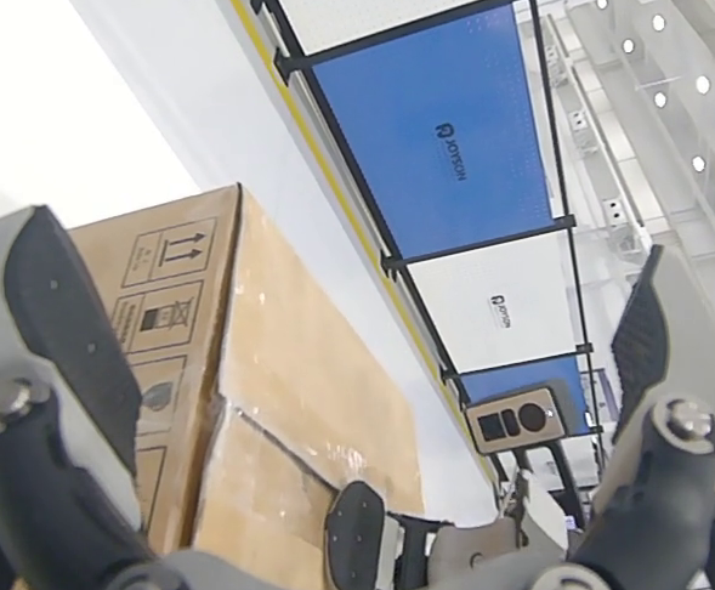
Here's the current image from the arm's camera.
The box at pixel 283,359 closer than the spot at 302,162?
yes

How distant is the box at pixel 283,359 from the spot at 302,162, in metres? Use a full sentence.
The real-world distance between the spot at 302,162 and the box at pixel 283,359 is approximately 2.370 m.

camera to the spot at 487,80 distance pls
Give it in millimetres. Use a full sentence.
The spot at 487,80 appears at a camera distance of 2533 mm.

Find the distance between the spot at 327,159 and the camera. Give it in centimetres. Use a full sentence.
From the lens, the spot at 327,159 is about 285.4 cm away.

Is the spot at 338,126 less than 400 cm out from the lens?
yes

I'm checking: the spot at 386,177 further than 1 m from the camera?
yes

